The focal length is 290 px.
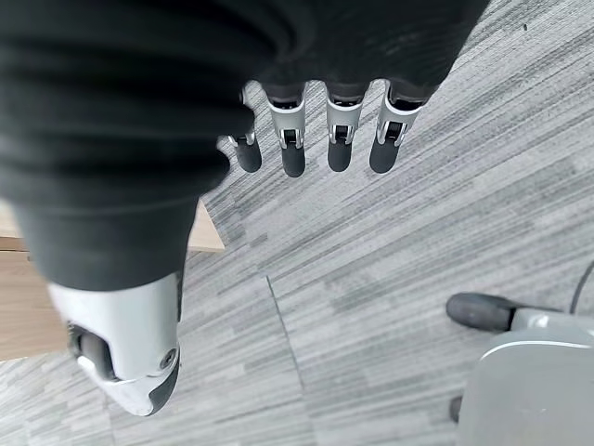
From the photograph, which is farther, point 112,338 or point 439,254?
point 439,254

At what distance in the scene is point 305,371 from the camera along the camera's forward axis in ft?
2.412

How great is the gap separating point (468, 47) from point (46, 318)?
5.476ft

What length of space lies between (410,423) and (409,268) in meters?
0.317

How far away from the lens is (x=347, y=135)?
161mm

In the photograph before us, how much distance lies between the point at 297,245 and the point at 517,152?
0.489 m

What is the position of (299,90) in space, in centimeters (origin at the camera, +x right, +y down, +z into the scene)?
(0.6, -4.9, 10.0)

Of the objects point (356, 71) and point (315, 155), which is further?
point (315, 155)

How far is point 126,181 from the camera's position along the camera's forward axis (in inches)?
1.96

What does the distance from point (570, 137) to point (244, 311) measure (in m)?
0.800

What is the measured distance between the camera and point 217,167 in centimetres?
6.5

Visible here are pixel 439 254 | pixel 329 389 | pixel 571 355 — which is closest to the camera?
pixel 571 355

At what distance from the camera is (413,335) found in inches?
24.29

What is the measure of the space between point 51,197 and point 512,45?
31.17 inches

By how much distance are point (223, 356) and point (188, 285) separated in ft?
0.841

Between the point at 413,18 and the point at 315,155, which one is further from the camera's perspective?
the point at 315,155

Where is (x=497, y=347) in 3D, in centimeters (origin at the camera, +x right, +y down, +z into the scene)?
(18.8, 9.6, 25.6)

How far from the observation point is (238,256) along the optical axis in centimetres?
87.2

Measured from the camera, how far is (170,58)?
4.5cm

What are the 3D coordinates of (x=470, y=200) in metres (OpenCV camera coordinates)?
(0.370, -0.071, 0.582)

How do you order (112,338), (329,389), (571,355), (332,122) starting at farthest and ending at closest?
(329,389), (571,355), (332,122), (112,338)

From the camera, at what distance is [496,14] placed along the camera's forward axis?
0.578 meters

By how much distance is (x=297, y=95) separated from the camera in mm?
105
